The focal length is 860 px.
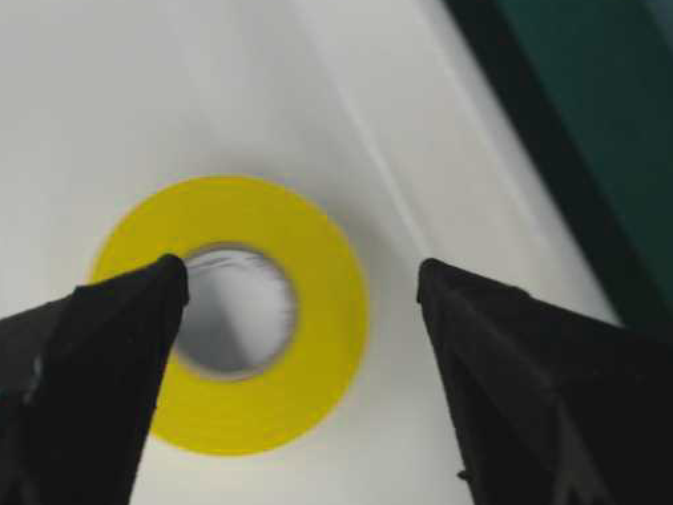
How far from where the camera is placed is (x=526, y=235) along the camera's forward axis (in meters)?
0.22

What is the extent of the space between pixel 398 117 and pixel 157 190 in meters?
0.07

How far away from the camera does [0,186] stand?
0.25 meters

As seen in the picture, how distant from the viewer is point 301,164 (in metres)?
0.26

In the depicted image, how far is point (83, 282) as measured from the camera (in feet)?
0.79

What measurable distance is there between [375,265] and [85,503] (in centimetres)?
14.5

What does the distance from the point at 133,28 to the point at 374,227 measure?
0.10 meters

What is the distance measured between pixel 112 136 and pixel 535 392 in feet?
0.60

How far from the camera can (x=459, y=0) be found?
0.899ft

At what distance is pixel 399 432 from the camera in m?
0.24

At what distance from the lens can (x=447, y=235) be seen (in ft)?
0.81

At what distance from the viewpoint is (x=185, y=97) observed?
258 millimetres

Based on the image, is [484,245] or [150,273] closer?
[150,273]

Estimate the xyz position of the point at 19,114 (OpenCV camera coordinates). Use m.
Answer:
(-0.093, -0.040, 0.252)

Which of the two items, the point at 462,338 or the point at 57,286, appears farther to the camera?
the point at 57,286

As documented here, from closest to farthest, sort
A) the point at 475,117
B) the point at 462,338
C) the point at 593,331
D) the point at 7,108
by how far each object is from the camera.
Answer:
the point at 593,331
the point at 462,338
the point at 475,117
the point at 7,108

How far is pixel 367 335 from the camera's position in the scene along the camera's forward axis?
0.25 meters

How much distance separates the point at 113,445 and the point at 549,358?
0.06 meters

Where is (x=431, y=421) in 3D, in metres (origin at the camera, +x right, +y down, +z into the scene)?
(0.026, 0.047, 0.241)

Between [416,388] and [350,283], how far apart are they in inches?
1.51

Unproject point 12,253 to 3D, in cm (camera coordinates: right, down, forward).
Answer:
(-9.1, 0.0, 24.1)

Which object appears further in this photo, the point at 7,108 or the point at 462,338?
the point at 7,108

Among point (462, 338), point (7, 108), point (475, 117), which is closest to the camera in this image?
point (462, 338)
